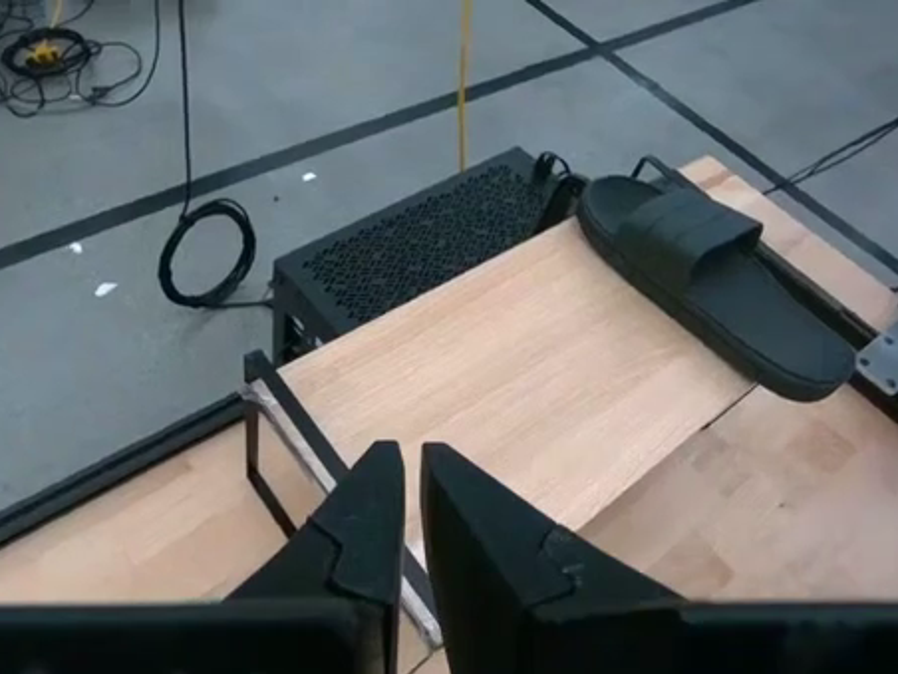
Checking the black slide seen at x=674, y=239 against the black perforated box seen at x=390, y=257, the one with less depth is the black slide.
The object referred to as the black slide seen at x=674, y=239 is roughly 23.2 cm long.
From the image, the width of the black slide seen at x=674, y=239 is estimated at 10.1 cm.
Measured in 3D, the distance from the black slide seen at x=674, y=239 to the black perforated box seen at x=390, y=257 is 64.4 cm.
